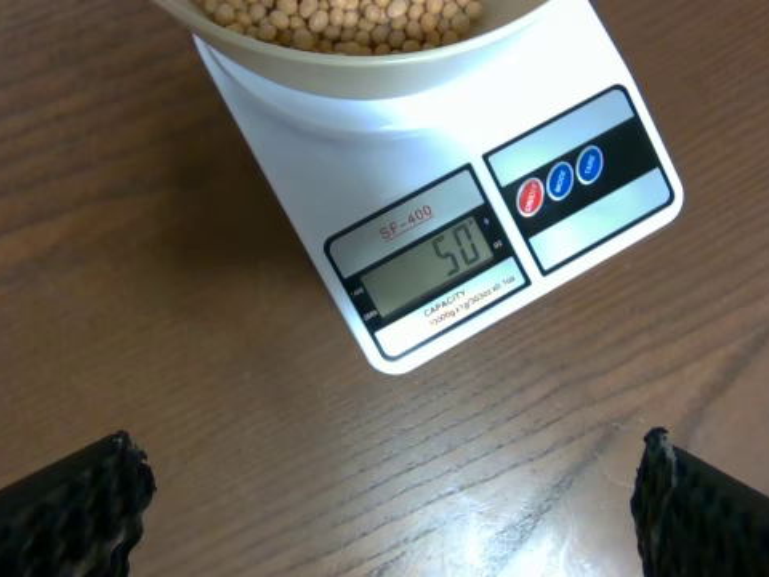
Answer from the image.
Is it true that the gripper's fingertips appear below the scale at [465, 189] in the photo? Yes.
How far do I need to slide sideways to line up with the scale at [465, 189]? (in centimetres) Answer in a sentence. The lateral move that lines the hand up with the scale at [465, 189] is 2.9 centimetres right.
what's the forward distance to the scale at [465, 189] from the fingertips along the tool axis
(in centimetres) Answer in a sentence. Counting only the direction the gripper points, the scale at [465, 189] is ahead of the jaw tips by 13.8 centimetres.
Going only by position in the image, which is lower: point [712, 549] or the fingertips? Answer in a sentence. In the image, point [712, 549] appears lower than the fingertips.
